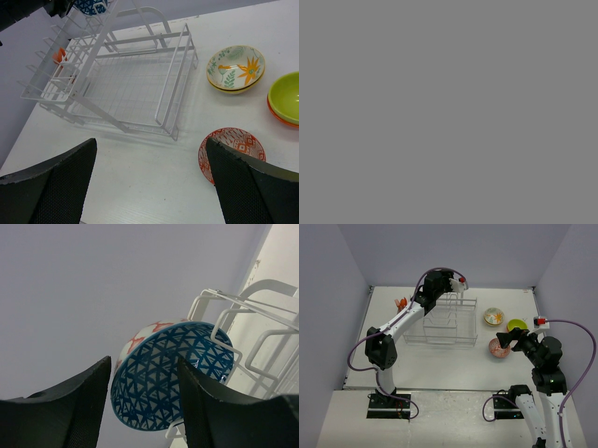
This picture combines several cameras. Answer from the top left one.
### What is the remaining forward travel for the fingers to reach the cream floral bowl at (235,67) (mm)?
Close to 297mm.

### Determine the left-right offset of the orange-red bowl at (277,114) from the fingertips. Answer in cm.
I'd say 22.9cm right.

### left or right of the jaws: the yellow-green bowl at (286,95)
The yellow-green bowl at (286,95)? right.

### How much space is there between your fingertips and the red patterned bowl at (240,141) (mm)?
Close to 288mm.

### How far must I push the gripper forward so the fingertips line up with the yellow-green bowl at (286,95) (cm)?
Around 18.1cm to go.

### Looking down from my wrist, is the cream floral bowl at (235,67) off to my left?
no

